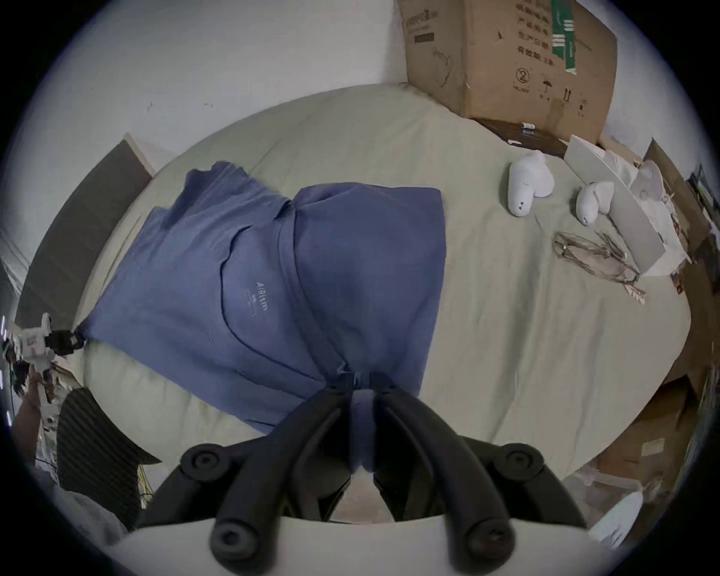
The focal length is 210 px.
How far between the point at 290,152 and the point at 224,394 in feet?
1.19

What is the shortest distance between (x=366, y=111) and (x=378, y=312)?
0.49 m

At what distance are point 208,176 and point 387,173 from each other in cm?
31.7

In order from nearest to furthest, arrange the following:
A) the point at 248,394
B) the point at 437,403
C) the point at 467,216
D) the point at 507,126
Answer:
the point at 437,403
the point at 248,394
the point at 467,216
the point at 507,126

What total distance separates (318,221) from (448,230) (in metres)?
0.12

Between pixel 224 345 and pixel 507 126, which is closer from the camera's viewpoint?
pixel 224 345

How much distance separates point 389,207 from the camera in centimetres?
18.7

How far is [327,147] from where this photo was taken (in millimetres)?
294

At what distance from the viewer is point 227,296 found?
179 mm

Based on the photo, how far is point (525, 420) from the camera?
9.8 centimetres

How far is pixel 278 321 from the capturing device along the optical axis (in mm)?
163

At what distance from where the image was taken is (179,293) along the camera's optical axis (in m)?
0.19

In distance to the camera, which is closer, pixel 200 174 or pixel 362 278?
pixel 362 278

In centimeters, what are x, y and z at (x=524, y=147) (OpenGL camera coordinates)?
(30.1, 25.8, -25.4)

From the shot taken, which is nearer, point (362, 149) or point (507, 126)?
point (362, 149)

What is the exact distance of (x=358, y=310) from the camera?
0.15m

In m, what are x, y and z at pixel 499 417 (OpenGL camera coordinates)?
(0.093, -0.086, -0.104)

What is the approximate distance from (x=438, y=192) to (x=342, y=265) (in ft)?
0.43

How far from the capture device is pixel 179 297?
0.19m

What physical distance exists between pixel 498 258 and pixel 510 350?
0.266 ft

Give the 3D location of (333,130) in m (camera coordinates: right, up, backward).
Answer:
(-0.051, 0.304, -0.335)

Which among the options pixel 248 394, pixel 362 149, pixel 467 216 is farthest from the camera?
pixel 362 149

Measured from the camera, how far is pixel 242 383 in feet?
0.47
